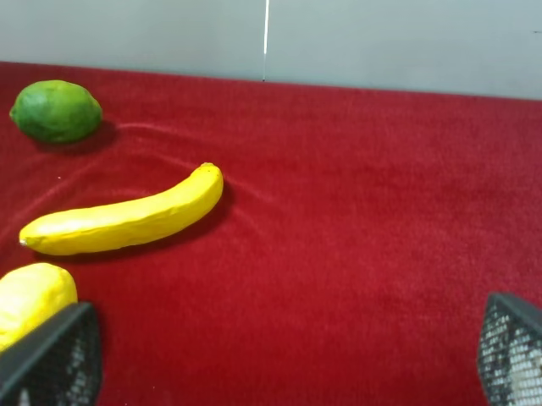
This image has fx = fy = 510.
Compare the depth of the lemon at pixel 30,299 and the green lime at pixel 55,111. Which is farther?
The green lime.

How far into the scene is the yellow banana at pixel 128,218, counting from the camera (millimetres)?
About 442 mm.

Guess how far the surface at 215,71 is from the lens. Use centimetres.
About 68.5 cm.

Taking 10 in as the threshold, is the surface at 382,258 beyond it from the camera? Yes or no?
Yes.

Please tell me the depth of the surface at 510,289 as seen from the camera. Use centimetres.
About 45.3 cm.

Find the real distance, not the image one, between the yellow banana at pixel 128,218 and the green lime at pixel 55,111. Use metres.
About 0.161 m.

